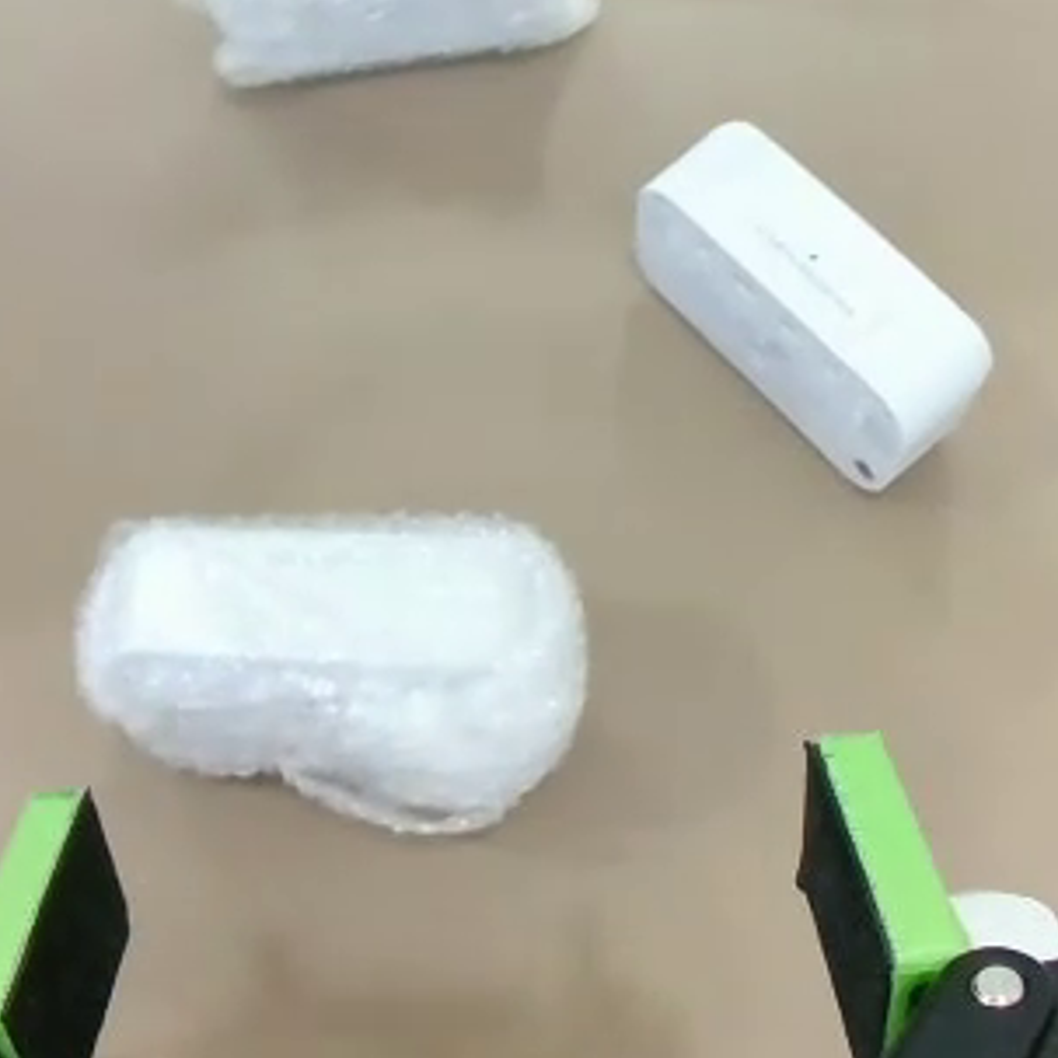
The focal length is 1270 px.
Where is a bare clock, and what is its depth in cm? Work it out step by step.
Location: (811, 302)
Edges: (670, 165), (944, 433)
Span in pixels = √((944 − 670)² + (433 − 165)²) = 383 px
Actual span ≈ 13.5 cm
Depth = focal length × actual span / span in pixels = 1270 × 13.5 / 383 = 44.8 cm
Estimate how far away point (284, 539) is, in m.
0.39
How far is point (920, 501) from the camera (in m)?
0.46
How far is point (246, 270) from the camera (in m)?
0.52
